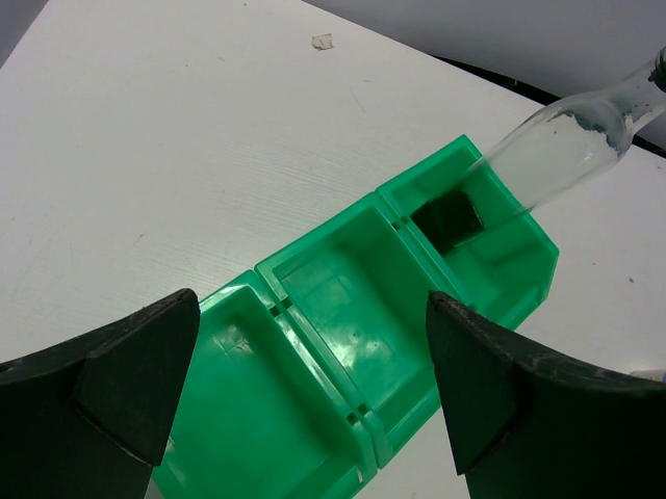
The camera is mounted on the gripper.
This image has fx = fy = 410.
1. Given 200 mm, is the green tray located at (x=312, y=234) nearer the camera than that? True or false?
false
